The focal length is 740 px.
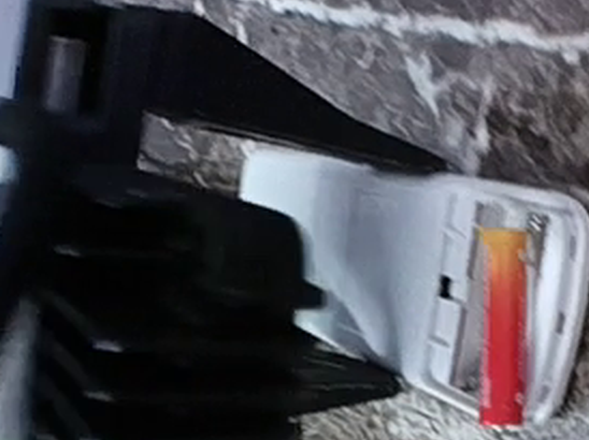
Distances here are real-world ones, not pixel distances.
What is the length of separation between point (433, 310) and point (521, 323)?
2.7 cm

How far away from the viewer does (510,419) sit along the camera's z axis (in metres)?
0.151

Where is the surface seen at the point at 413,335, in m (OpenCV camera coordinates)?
(0.030, 0.028, 0.180)

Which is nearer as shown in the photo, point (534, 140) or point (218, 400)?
point (218, 400)

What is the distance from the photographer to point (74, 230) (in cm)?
7.1

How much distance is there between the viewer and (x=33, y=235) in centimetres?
6.5

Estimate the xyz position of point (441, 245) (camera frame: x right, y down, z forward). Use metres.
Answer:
(0.035, 0.006, 0.175)

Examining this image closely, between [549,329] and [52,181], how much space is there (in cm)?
11.8

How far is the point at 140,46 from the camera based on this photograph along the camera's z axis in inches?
5.40

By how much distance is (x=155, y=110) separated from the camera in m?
0.140

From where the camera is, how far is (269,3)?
27.1 cm

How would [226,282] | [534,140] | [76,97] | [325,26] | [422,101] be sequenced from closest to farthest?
[226,282], [76,97], [534,140], [422,101], [325,26]

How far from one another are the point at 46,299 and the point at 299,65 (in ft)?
0.646

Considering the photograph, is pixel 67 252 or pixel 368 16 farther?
pixel 368 16

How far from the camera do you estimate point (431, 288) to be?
17.7cm

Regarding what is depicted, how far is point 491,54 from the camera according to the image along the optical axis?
0.182 m

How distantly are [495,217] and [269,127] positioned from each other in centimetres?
5.5

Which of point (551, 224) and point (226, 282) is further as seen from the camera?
point (551, 224)

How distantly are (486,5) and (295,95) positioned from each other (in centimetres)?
6.5

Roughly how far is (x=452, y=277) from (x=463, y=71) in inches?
2.22

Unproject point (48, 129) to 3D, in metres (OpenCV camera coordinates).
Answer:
(-0.025, -0.010, 0.074)

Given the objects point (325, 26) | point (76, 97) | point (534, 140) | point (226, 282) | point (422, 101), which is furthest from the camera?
point (325, 26)

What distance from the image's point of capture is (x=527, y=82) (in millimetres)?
172
